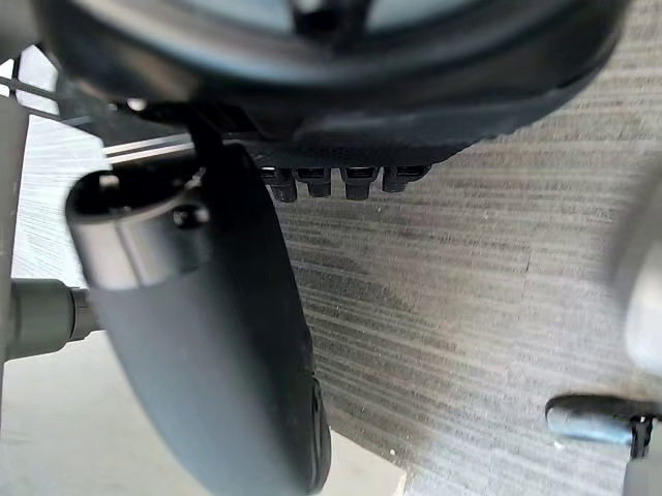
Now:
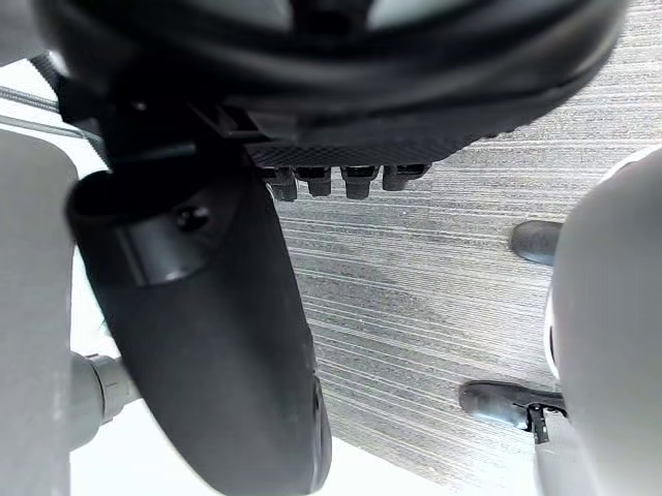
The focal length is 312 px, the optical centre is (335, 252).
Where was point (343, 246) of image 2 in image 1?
[328, 240]
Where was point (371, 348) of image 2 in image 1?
[347, 335]
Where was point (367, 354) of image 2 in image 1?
[343, 341]
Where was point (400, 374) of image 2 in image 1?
[371, 361]
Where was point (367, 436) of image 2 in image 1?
[340, 419]
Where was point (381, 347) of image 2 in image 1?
[355, 335]
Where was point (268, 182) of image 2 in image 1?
on the gripper
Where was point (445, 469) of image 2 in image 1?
[407, 456]
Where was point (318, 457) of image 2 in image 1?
on the gripper
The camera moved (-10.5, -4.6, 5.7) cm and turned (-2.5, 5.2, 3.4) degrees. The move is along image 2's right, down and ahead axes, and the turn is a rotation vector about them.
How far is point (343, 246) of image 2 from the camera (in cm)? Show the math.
Match in image 1: (328, 240)
Lens distortion: small
With the camera's turn undone = (328, 240) rotated by (2.5, -5.2, -3.4) degrees = (298, 228)
Disparity in x = 298 − 343 = -45 px
Pixels from centre = 298 − 335 = -37 px
Depth = (focal length × move right − pixels from centre × move ahead) / disparity = (312 × (-10.5) − (-37) × 5.7) / (-45) = (-3276 − (-210.9)) / (-45) = -3065.1 / (-45) = 68.1 cm
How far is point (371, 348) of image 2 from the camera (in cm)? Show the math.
Match in image 1: (347, 335)
Lens distortion: small
With the camera's turn undone = (347, 335) rotated by (2.5, -5.2, -3.4) degrees = (323, 321)
Disparity in x = 323 − 371 = -48 px
Pixels from centre = 323 − 335 = -12 px
Depth = (focal length × move right − pixels from centre × move ahead) / disparity = (312 × (-10.5) − (-12) × 5.7) / (-48) = (-3276 − (-68.4)) / (-48) = -3207.6 / (-48) = 66.8 cm
